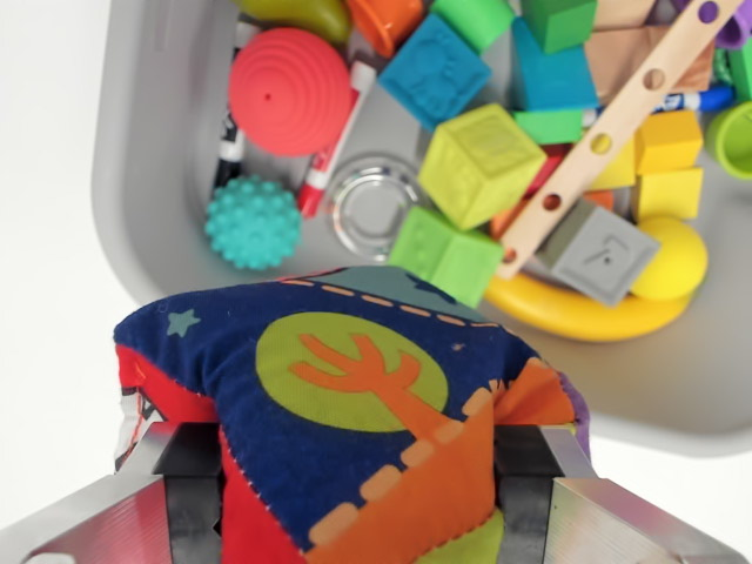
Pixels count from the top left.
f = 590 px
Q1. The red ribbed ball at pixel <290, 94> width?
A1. 78 mm.

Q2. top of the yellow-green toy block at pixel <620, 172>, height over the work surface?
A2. 32 mm.

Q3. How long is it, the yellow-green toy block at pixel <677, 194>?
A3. 49 mm.

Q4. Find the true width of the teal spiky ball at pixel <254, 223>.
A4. 65 mm.

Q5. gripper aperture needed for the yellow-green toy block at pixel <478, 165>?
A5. 76 mm.

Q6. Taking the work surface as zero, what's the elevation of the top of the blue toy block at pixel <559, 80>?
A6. 60 mm.

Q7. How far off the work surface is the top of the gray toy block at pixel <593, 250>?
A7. 80 mm.

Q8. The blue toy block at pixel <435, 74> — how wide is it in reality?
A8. 54 mm.

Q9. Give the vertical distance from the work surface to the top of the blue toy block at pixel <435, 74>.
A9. 55 mm.

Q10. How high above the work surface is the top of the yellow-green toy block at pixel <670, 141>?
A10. 42 mm.

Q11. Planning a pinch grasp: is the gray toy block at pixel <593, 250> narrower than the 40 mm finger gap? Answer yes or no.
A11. No.

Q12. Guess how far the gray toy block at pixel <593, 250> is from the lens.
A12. 406 mm.

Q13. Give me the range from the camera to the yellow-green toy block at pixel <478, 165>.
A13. 389 mm.

